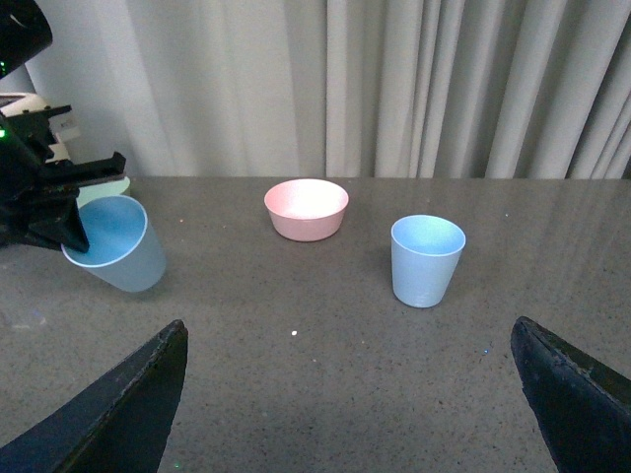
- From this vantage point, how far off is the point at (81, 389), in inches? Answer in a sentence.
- The range from the camera to the point at (81, 389) is 14.0 inches.
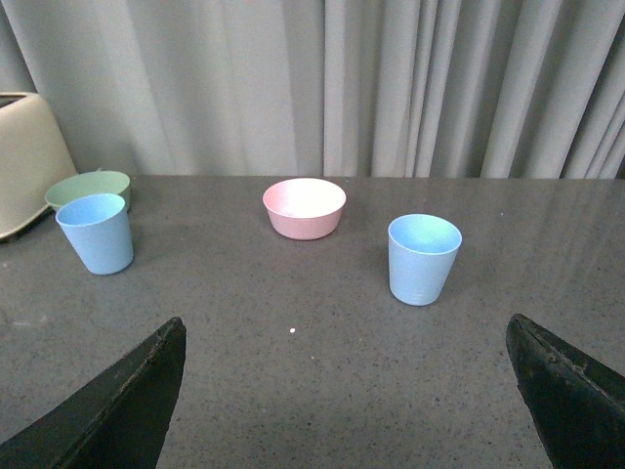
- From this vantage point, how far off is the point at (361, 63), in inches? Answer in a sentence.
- The range from the camera to the point at (361, 63) is 24.4 inches.
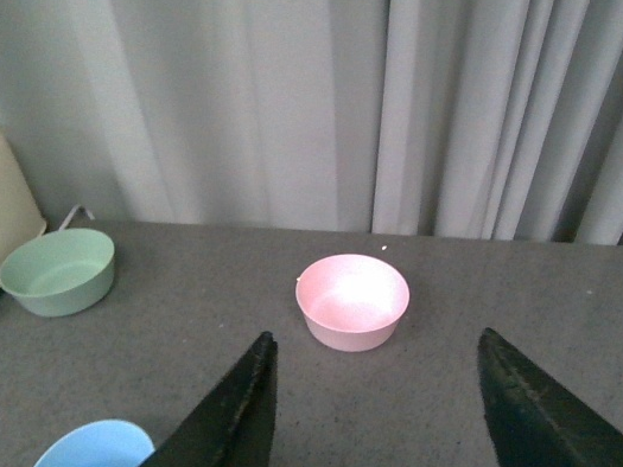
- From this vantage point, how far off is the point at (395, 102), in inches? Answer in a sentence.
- The range from the camera to the point at (395, 102) is 20.8 inches.
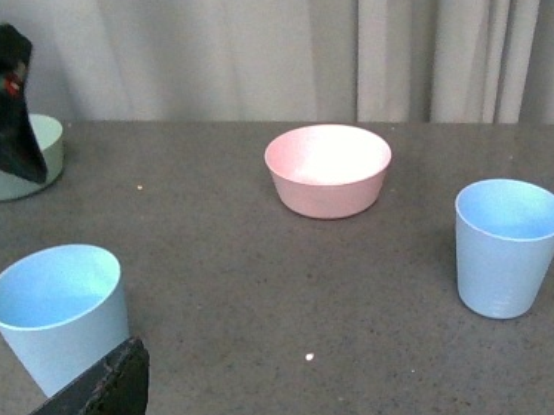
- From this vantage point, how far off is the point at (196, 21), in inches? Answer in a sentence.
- The range from the camera to the point at (196, 21) is 27.9 inches.
